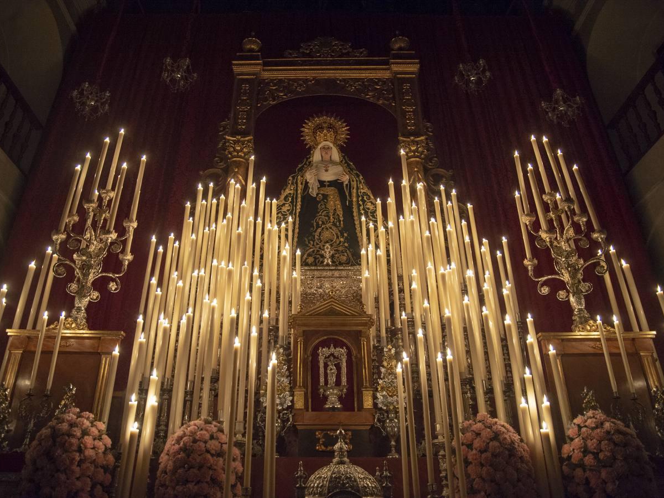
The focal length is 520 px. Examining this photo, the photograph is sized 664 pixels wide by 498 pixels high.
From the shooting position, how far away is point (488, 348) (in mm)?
3523

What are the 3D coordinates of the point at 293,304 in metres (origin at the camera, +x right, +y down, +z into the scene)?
(-0.35, 0.50, 4.73)

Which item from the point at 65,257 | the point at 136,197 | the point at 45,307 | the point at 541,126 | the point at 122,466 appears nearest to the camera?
the point at 122,466

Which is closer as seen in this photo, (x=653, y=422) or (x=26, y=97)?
(x=653, y=422)

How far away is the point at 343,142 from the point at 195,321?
3259 mm

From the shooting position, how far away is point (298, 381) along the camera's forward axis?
14.1ft

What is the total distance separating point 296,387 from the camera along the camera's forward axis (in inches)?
169

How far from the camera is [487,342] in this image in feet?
11.6

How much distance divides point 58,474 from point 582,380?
142 inches

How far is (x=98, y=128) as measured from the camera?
613cm

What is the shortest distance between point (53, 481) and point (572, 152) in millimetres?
5868

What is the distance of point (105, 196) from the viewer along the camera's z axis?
4270 mm

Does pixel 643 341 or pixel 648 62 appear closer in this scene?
pixel 643 341

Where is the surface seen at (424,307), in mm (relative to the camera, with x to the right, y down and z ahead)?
(574, 364, 3273)

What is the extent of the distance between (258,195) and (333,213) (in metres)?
0.91

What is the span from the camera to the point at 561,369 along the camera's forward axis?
13.1 ft

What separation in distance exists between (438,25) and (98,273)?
557 cm

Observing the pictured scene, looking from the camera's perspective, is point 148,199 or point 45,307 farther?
point 148,199

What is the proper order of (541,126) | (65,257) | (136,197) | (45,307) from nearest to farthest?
(45,307)
(136,197)
(65,257)
(541,126)

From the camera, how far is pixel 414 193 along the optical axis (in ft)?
18.5

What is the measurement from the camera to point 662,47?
19.6 ft

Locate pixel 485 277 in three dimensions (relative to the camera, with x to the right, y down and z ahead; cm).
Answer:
(116, 21, 397)

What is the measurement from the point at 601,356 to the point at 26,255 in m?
5.30
